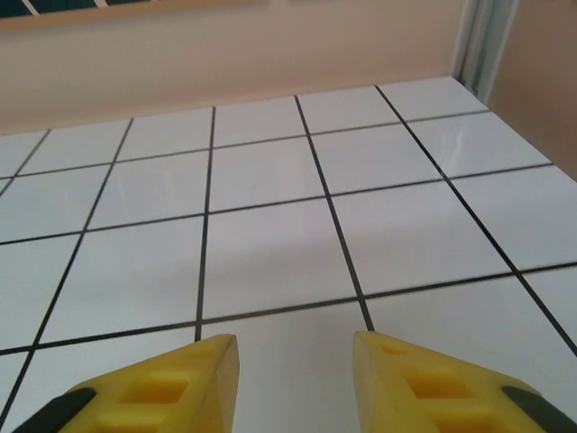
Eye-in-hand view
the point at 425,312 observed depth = 0.209 m.
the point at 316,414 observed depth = 0.174 m.
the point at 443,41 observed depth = 0.452 m.
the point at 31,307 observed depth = 0.236 m.
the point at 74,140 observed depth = 0.403 m.
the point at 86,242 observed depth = 0.277 m.
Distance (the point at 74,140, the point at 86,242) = 0.187 m.
